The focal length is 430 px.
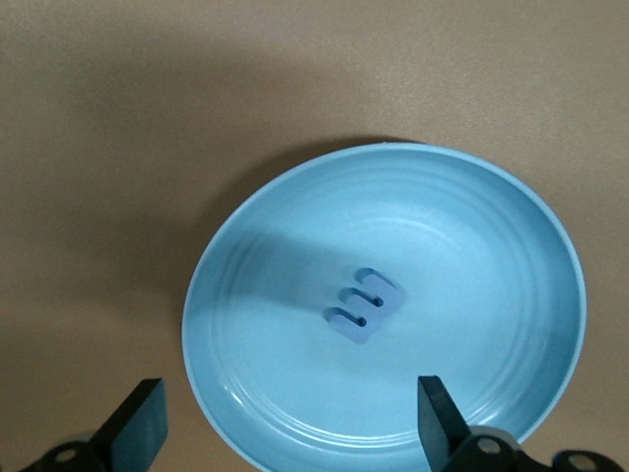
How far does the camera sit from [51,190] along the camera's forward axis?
0.681ft

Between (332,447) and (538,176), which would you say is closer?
(538,176)

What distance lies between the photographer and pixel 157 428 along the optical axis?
142 mm

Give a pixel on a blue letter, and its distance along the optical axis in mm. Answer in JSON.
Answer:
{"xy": [363, 306], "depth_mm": 217}

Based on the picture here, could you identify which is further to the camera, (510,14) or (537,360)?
(537,360)

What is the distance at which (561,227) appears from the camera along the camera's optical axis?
0.190 metres

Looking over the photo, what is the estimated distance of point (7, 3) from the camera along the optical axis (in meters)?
0.182

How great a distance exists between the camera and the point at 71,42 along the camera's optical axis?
187mm

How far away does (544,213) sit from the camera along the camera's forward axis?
18.9 cm

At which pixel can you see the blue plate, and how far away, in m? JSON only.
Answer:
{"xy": [484, 248], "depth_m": 0.216}

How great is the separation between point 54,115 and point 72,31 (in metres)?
0.038

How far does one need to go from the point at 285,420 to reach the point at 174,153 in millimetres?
156

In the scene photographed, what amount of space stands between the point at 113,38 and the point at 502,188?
0.186 metres

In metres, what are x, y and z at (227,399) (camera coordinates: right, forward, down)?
(-0.046, 0.226, 0.086)

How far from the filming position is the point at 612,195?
21.2 cm

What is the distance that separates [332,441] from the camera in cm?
24.6

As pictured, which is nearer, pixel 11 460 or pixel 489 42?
pixel 489 42

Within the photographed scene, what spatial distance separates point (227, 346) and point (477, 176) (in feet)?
0.489

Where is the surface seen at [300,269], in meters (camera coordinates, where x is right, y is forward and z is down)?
(-0.007, 0.218, 0.017)
